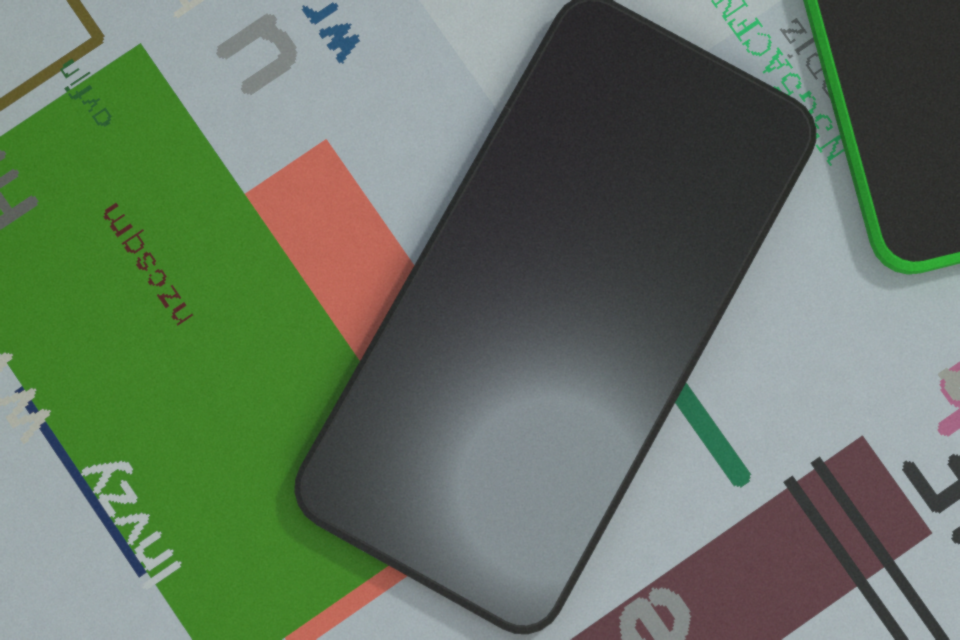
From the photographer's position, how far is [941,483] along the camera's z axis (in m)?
0.59

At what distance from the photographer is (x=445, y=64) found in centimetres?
60.2

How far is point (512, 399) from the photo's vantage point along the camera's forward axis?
22.94 inches

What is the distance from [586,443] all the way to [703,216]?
6.1 centimetres

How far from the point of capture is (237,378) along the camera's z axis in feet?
1.94

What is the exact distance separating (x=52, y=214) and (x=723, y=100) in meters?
0.16

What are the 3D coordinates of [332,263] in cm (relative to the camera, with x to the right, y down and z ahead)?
(-3.5, -1.4, 59.5)

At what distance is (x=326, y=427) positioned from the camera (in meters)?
0.58

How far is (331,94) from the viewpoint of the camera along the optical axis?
601mm

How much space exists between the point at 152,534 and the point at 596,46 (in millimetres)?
156

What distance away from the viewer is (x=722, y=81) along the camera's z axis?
593 millimetres

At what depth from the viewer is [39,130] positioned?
23.61 inches

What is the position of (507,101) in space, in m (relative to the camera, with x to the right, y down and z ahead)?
(0.007, -0.052, 0.594)

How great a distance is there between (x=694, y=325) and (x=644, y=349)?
0.01 meters
